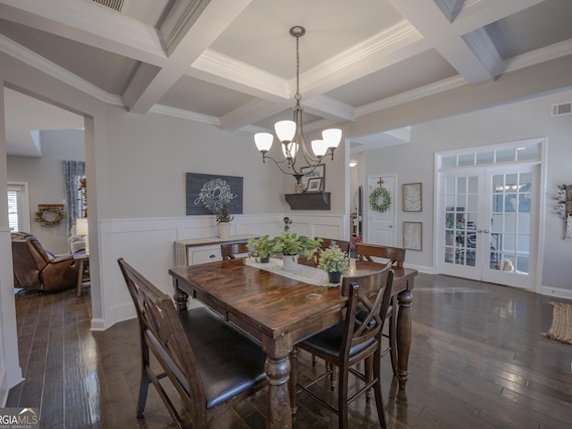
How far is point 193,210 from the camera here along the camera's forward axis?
377 cm

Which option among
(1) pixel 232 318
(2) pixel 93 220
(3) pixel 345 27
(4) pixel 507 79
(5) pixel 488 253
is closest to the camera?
(1) pixel 232 318

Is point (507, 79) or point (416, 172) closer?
point (507, 79)

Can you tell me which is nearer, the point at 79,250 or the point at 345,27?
the point at 345,27

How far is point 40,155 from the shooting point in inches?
265

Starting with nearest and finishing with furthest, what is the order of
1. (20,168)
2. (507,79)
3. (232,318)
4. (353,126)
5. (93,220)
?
1. (232,318)
2. (507,79)
3. (93,220)
4. (353,126)
5. (20,168)

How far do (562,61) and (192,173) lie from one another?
3.86 meters

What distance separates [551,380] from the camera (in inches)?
76.6

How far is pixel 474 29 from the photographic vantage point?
1.67 metres

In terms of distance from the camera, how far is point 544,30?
1858mm

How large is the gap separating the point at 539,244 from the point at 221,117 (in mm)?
4912

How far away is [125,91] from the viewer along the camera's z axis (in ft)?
9.65

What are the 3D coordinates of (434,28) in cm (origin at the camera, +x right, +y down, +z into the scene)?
(94, -117, 168)

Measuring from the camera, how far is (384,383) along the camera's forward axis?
1.99 metres

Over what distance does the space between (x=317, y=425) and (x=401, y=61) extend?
8.98ft

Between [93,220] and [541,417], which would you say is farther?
[93,220]

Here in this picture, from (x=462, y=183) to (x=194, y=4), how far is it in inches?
186

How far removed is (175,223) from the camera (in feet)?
11.9

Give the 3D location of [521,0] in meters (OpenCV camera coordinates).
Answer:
(1.27, -1.15, 1.42)

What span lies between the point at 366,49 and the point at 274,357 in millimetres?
2238

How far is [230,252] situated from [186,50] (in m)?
1.65

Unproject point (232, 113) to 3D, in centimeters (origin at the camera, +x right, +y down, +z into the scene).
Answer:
(-69, -132, 359)

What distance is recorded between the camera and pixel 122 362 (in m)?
2.37
